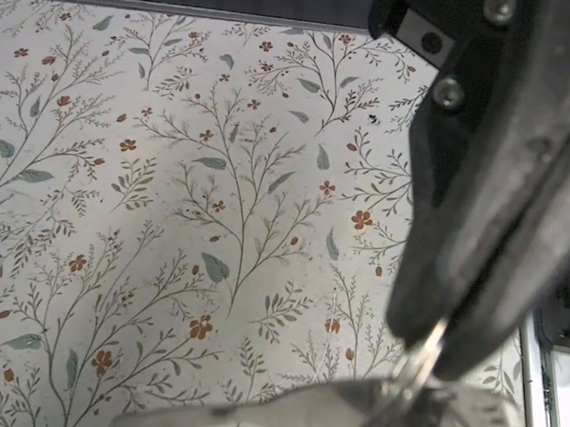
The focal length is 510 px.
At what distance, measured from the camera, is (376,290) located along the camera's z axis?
0.426 metres

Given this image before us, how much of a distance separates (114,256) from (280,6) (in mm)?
407

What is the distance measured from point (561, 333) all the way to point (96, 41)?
57.9 centimetres

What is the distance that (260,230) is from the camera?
1.520 feet

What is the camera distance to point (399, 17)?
134mm

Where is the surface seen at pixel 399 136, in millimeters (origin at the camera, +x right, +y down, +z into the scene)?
(120, -76, 514)

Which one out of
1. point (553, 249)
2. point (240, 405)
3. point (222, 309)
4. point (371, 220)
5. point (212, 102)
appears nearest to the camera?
point (553, 249)

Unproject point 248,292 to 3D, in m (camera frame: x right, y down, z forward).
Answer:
(-0.028, 0.059, 0.433)

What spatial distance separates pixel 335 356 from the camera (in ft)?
1.307

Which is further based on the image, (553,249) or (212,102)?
(212,102)

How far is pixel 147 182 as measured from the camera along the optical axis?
0.502 meters

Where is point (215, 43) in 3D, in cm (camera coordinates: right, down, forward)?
(-8.2, -19.5, 61.2)

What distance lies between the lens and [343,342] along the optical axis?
1.325 feet

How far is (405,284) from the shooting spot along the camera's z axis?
61mm

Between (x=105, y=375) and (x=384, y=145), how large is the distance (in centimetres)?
31.3

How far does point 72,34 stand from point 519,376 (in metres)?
0.601

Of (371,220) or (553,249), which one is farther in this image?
(371,220)

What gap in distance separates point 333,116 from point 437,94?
43.0cm

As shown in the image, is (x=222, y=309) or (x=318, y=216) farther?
(x=318, y=216)

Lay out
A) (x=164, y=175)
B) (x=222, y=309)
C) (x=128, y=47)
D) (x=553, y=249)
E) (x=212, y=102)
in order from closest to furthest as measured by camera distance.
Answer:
(x=553, y=249) → (x=222, y=309) → (x=164, y=175) → (x=212, y=102) → (x=128, y=47)

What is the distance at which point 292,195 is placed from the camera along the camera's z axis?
0.484 metres

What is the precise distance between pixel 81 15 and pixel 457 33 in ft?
2.113

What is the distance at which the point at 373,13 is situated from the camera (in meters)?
0.138
